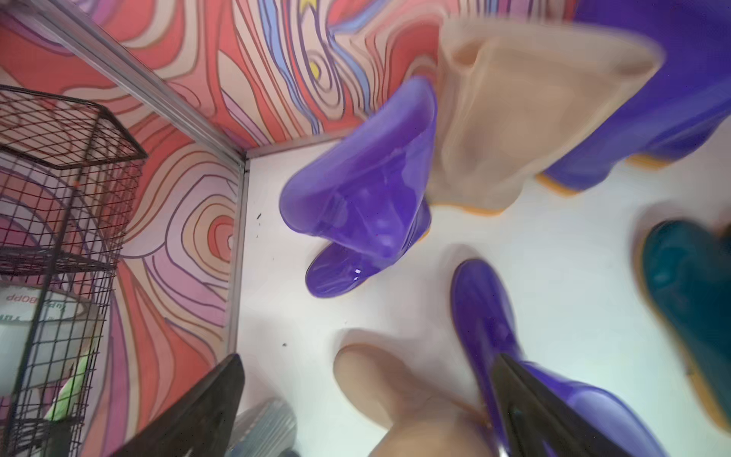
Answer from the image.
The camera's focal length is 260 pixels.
- Scanning the photo from the right edge inward, does the translucent purple rubber boot at (351, 200) show up earlier than the glossy beige rubber boot at (531, 83)?
- no
- Would pulling the glossy beige rubber boot at (531, 83) to the left bring it closer to the centre of the photo?
- yes
